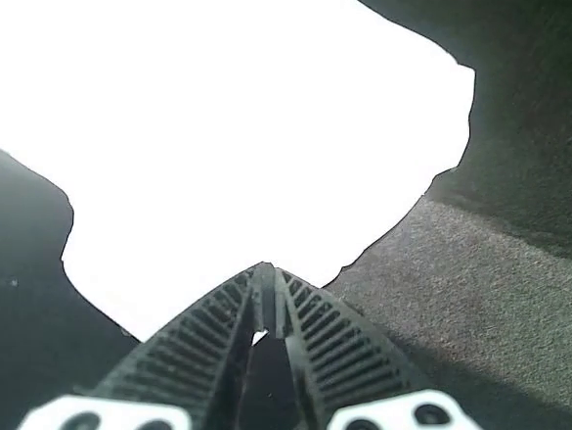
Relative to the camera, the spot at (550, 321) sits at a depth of 263 millimetres.
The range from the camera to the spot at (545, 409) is 279 millimetres.
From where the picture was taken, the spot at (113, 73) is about 214 millimetres away.
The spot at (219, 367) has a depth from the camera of 92 millimetres.
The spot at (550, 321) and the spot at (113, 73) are 276 millimetres apart.
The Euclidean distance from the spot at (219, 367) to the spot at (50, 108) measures 191 millimetres.
